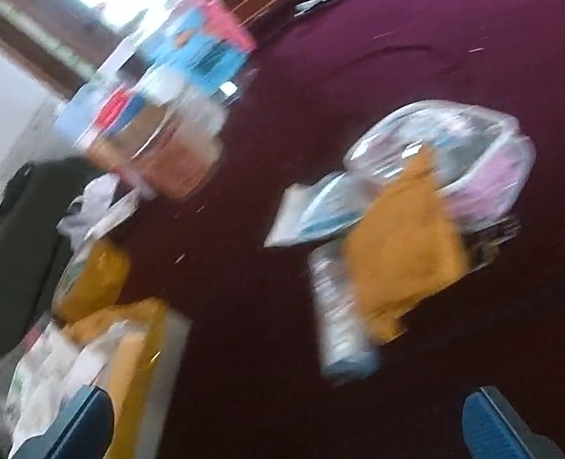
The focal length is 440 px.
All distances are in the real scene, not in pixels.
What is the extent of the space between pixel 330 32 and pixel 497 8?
22.9 centimetres

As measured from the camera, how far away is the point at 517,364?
0.156m

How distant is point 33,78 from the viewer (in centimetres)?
155.1

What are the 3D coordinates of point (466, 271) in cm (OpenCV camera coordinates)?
(9.0, 2.0, 20.0)

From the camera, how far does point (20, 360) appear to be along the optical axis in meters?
0.393

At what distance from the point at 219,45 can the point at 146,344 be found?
0.402 m

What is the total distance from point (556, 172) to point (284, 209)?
16.8 centimetres

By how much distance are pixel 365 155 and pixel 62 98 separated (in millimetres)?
1741

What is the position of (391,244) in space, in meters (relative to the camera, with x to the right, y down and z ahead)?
(0.048, 0.006, 0.188)

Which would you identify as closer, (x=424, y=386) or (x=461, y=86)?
(x=424, y=386)

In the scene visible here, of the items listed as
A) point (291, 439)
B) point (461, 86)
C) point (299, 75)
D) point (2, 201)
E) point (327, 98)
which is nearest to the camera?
point (291, 439)

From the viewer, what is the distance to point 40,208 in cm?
140.6

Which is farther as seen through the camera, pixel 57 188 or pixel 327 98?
pixel 57 188

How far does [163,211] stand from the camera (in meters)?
0.518

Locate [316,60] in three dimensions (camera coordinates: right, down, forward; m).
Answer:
(0.037, -0.191, 0.467)

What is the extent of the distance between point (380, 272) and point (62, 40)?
166.0 cm

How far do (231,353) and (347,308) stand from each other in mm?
103

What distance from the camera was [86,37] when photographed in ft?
4.712

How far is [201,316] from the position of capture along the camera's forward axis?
33.6cm

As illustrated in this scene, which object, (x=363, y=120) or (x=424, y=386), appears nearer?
(x=424, y=386)

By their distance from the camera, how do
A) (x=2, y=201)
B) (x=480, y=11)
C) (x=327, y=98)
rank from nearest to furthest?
(x=480, y=11)
(x=327, y=98)
(x=2, y=201)

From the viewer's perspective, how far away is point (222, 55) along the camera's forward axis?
541 mm

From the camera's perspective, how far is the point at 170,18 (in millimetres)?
503
